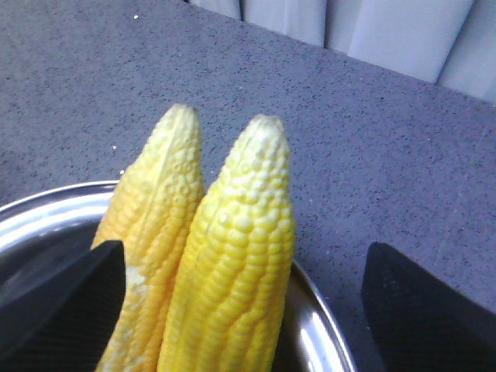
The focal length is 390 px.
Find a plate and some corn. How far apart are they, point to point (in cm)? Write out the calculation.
Plate: at (45, 218), depth ≈ 22.3 cm
Corn: at (222, 325), depth ≈ 14.5 cm
Offset in the image plane ≈ 11.1 cm
Depth offset = 22.3 − 14.5 = 7.8 cm
Straight-line distance = √(offset in the image plane² + depth offset²) = √(11.1² + 7.8²) = 13.6 cm
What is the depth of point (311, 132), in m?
0.406
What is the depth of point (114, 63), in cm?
48.5
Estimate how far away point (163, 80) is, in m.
0.463
